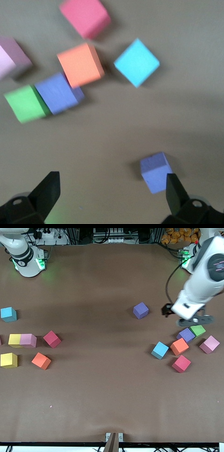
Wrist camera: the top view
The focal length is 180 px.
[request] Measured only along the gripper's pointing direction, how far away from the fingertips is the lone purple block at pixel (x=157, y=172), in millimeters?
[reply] 221 millimeters
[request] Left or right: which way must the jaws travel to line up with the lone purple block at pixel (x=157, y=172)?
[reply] right
